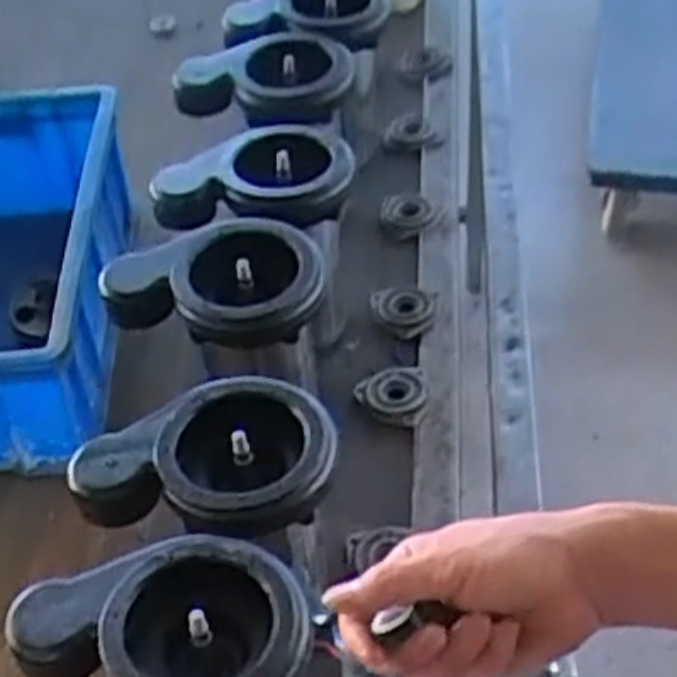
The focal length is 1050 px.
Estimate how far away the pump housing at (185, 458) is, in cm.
69.0
